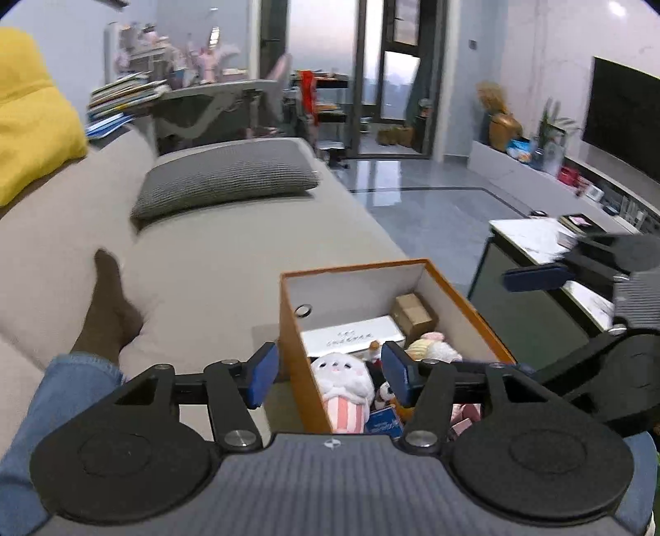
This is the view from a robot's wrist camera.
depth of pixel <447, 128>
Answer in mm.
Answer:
2286 mm from the camera.
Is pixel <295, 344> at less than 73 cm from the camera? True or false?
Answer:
true
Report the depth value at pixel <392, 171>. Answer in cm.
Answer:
Looks like 225.3 cm.
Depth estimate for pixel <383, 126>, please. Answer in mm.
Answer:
The camera is 2696 mm from pixel <383, 126>.
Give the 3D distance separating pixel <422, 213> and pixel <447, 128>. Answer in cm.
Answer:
I'd say 118.2 cm.
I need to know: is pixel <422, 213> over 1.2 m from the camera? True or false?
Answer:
true
